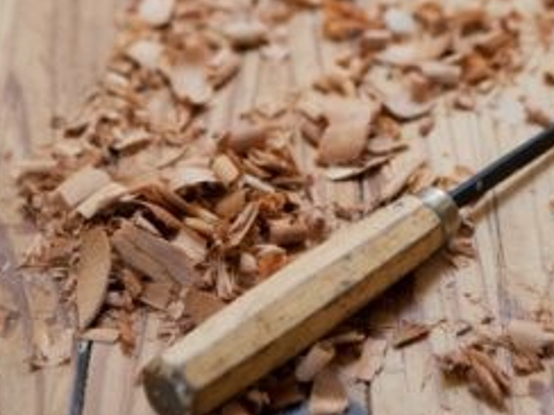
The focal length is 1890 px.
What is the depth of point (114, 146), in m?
0.66
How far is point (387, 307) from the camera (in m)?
0.62
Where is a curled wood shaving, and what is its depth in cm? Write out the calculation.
Position in the image: (91, 275)
Edges: (85, 327), (98, 227)
Size in the image = √((98 - 85)² + (327 - 227)²) = 101 px
Real size ≈ 3.3 cm
Distance = focal length × real size / size in the image = 1890 × 3.3 / 101 = 61.8 cm
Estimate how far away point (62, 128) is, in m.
0.67
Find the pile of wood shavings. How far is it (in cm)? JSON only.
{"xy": [284, 153], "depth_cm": 65.9}
